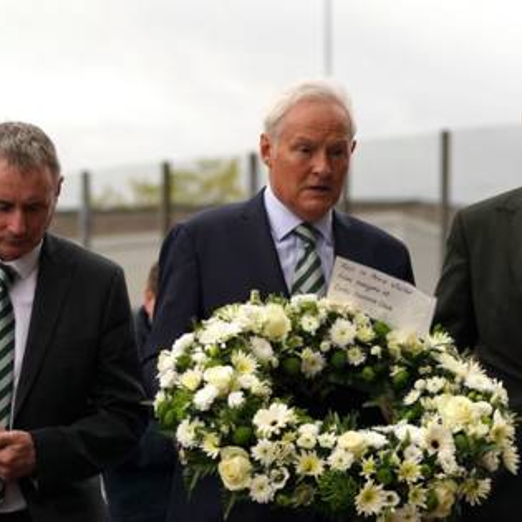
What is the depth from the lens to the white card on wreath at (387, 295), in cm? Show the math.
Opposite edges: (331, 277), (433, 318)
True span across the view ≈ 28.9 cm
Span in pixels = sqrt((433 - 331)^2 + (318 - 277)^2) = 110 px
Focal length ≈ 1830 px
Depth = focal length * true span / span in pixels = 1830 * 28.9 / 110 = 480.8 cm
